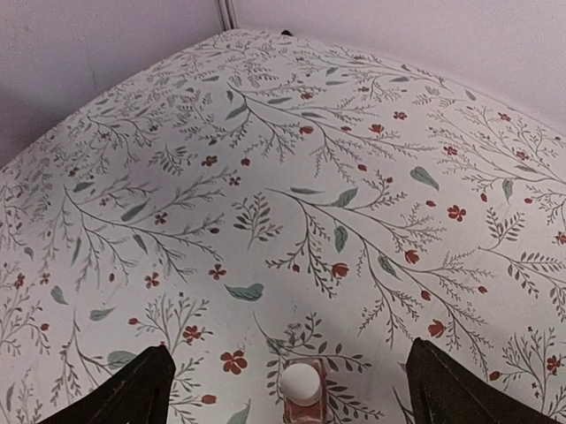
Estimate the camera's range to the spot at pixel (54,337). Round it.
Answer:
Roughly 19 cm
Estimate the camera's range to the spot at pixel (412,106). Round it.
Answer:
Roughly 32 cm
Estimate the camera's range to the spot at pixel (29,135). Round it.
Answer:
Roughly 46 cm
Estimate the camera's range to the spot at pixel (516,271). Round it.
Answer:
Roughly 18 cm
